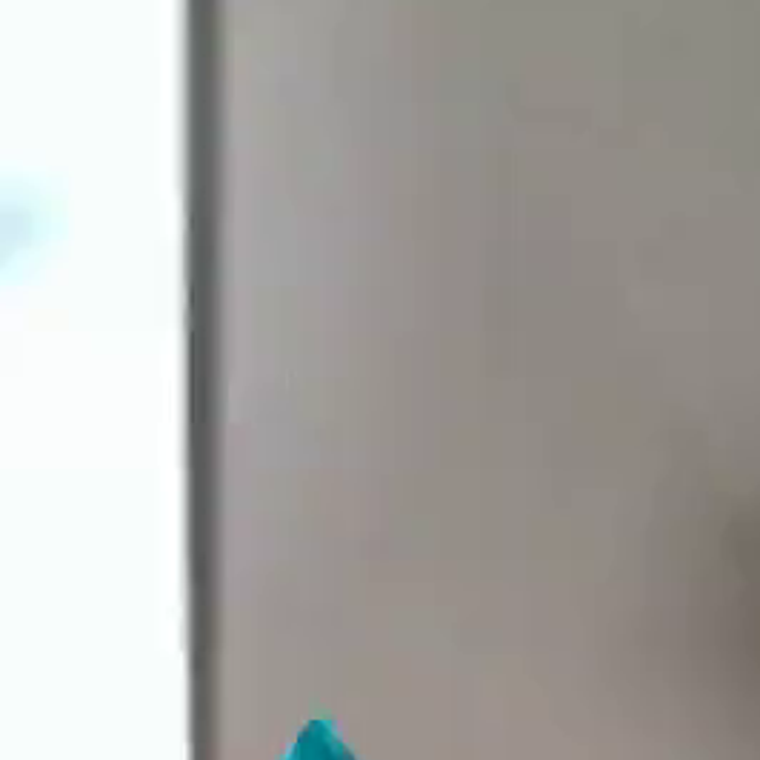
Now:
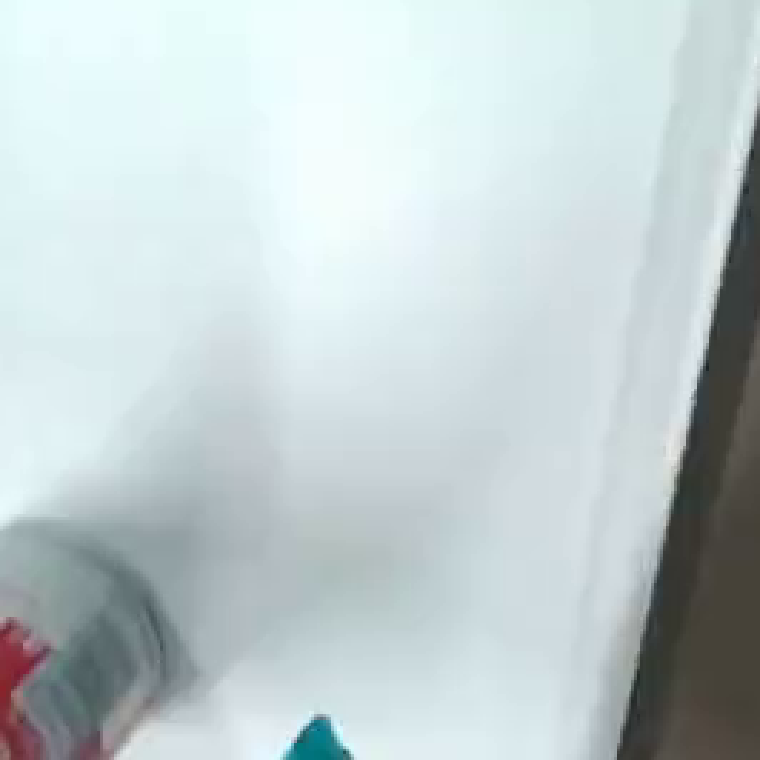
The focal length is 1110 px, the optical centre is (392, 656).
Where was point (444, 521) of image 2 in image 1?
[278, 261]
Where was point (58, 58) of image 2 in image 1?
out of view
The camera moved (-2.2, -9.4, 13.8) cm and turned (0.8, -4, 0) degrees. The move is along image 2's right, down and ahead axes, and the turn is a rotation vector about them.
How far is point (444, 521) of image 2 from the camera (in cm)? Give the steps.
In image 1: (278, 261)
Lens distortion: small
Corrected for the turn = (278, 261) rotated by (-0.8, 4, 0) degrees = (356, 280)
Shift in y = 280 - 521 = -241 px
Pixels from centre = 280 - 656 = -376 px
Depth = (focal length * move down - pixels from centre * move ahead) / shift = (1110 * (-9.4) - (-376) * 13.8) / (-241) = (-10434 - (-5188.8)) / (-241) = -5245.2 / (-241) = 21.8 cm
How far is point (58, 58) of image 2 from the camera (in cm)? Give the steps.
In image 1: out of view, so can't triangulate
Depth by eye ~ 18.8 cm
